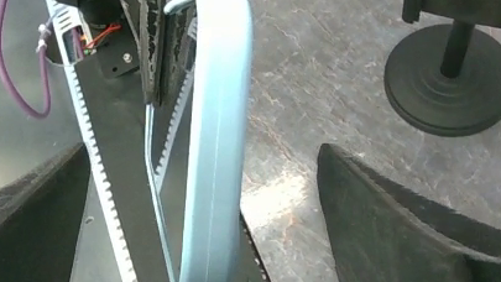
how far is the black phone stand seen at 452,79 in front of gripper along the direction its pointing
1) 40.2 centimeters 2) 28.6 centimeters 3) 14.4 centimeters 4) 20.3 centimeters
4) 20.3 centimeters

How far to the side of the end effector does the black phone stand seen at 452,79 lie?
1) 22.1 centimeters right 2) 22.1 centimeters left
1) 22.1 centimeters right

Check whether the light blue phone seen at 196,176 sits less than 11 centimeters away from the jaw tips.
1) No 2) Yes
2) Yes

